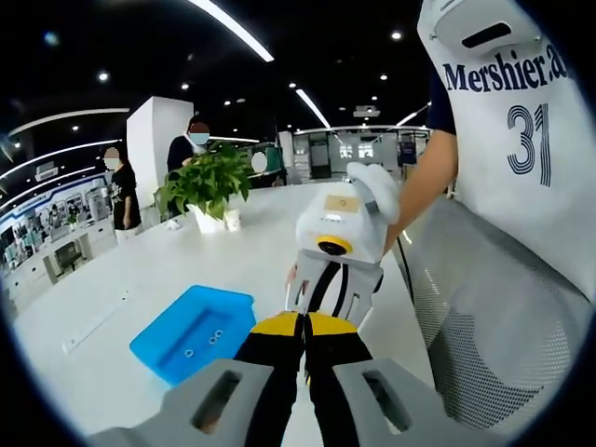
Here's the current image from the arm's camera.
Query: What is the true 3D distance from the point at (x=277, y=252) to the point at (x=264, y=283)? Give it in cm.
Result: 13.6 cm
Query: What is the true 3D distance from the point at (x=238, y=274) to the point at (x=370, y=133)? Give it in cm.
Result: 553.1 cm
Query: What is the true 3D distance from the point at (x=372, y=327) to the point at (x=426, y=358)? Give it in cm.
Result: 9.4 cm
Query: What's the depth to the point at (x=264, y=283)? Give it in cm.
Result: 37.6 cm
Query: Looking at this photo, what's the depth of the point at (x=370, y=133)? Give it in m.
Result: 4.816 m
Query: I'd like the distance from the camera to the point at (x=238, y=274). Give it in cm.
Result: 41.3 cm
